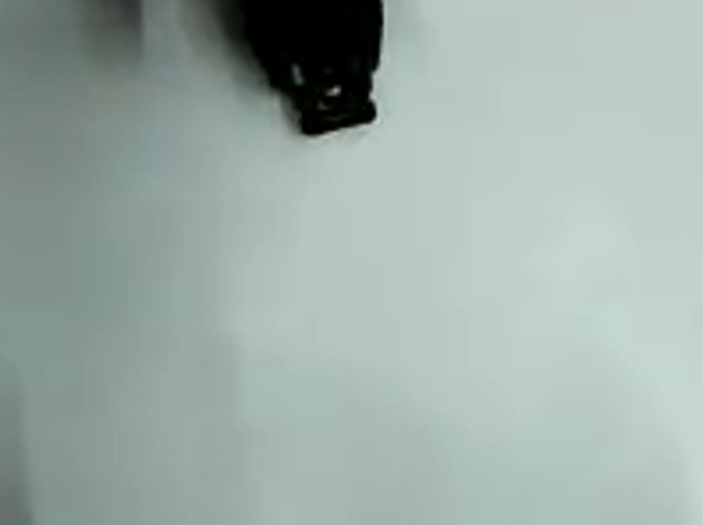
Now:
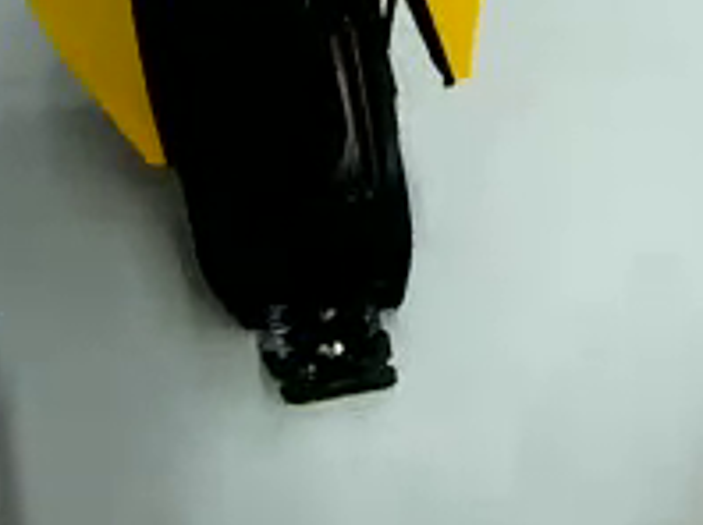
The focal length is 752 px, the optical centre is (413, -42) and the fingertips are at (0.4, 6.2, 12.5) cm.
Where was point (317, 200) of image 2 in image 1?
out of view
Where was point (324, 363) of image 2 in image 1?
[327, 98]
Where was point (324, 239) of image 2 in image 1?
[323, 12]
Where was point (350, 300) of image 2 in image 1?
[342, 57]
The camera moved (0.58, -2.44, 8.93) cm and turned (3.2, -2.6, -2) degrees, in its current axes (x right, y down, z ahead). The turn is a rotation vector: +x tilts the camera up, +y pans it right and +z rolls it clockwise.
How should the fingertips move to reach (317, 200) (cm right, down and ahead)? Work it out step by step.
In image 1: out of view, so can't triangulate
Estimated depth ≈ 13.2 cm
Right of the camera ≈ -1.8 cm
Down from the camera ≈ 4.4 cm
Offset = (right, down, depth) − fingertips = (-1.8, 4.4, 13.2) − (0.4, 6.2, 12.5) = (-2.2, -1.8, 0.7) cm
Between the fingers? maybe
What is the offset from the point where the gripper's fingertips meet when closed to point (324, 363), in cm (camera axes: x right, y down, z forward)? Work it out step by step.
In image 1: (327, 98)
Lens distortion: too large to triangulate
Estimated depth ≈ 13.7 cm
Right of the camera ≈ -1.8 cm
Down from the camera ≈ 8.3 cm
Offset = (right, down, depth) − fingertips = (-1.8, 8.3, 13.7) − (0.4, 6.2, 12.5) = (-2.2, 2.1, 1.2) cm
Between the fingers? no
